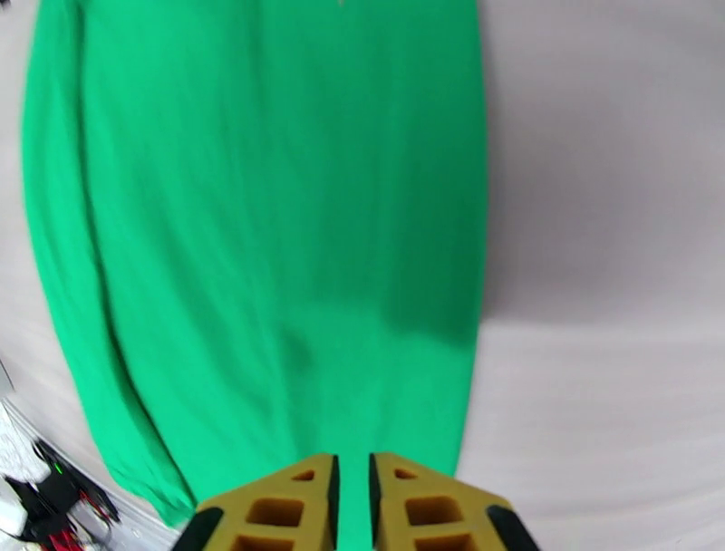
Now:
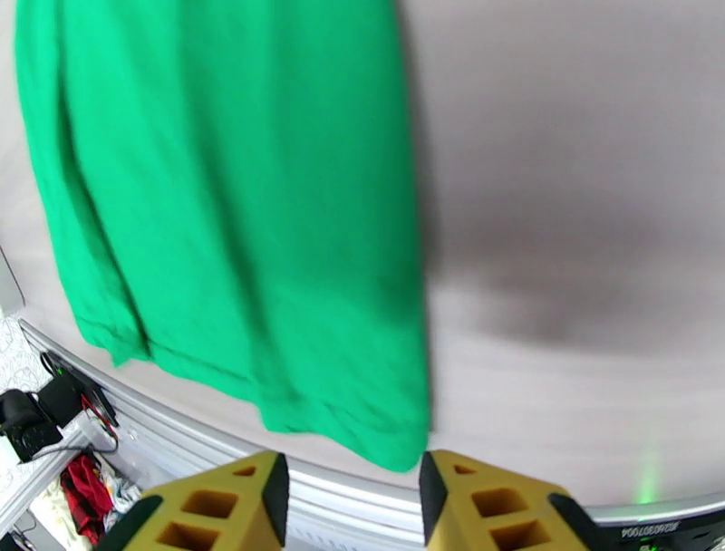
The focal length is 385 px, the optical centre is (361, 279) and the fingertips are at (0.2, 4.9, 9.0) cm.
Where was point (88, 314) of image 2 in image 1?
[124, 469]
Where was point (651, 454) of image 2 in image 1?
out of view
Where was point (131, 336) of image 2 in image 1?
[186, 510]
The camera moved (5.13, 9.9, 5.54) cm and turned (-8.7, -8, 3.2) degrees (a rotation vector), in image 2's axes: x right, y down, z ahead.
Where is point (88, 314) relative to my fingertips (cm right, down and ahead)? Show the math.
Match in image 1: (124, 469)
Lens distortion: small
Without the rotation = (124, 469) rotated by (8.7, 8, -3.2) degrees = (212, 401)
Parallax in x = 212 - 88 = 124 px
Pixels from centre = 212 - 361 = -149 px
Depth = (focal length * move right - pixels from centre * move ahead) / parallax = (385 * 5.13 - (-149) * 5.54) / 124 = (1975.05 - (-825.46)) / 124 = 2800.51 / 124 = 22.6 cm
Right of the camera ~ -20.3 cm
Down from the camera ~ 2.6 cm
From the fingertips = (right, down, depth) - fingertips = (-20.3, 2.6, 22.6) - (0.2, 4.9, 9.0) = (-20.5, -2.3, 13.6) cm
Is that point where the fingertips would close? no
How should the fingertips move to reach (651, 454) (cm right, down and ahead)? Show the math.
Match in image 1: out of view, so can't triangulate
Depth by eye ~ 10.8 cm
Right of the camera ~ 12.2 cm
Down from the camera ~ 7.4 cm
From the fingertips = (right, down, depth) - fingertips = (12.2, 7.4, 10.8) - (0.2, 4.9, 9.0) = (12.0, 2.5, 1.8) cm
Is that point where the fingertips would close? no
